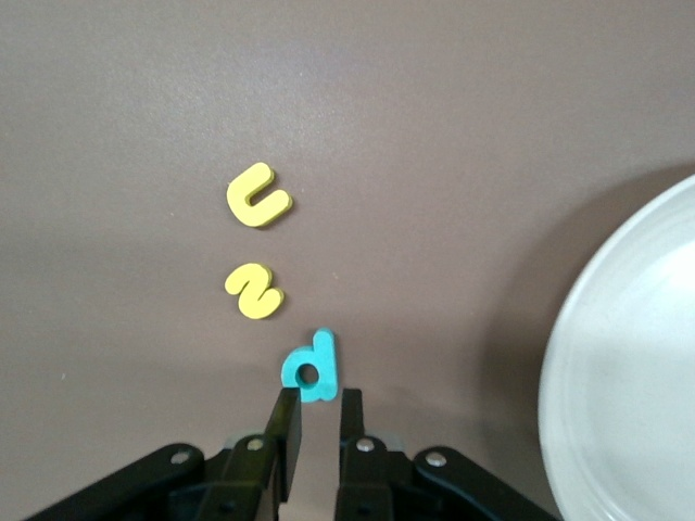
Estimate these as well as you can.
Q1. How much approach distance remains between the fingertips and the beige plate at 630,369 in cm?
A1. Roughly 1.5 cm.

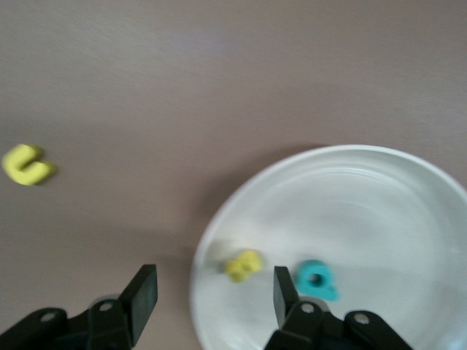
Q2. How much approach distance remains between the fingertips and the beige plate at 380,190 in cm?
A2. Roughly 3.0 cm.

